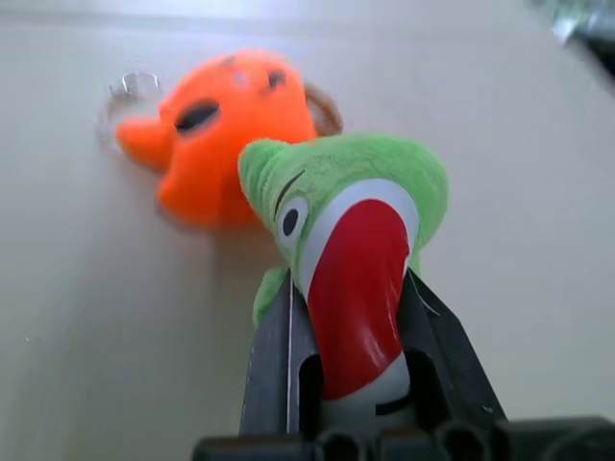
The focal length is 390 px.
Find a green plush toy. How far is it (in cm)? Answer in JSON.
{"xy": [351, 206], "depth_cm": 6.9}
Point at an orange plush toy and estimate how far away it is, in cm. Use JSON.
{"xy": [246, 96], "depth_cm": 15.9}
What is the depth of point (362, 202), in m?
0.069
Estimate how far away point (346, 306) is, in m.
0.064
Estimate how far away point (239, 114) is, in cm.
15.5
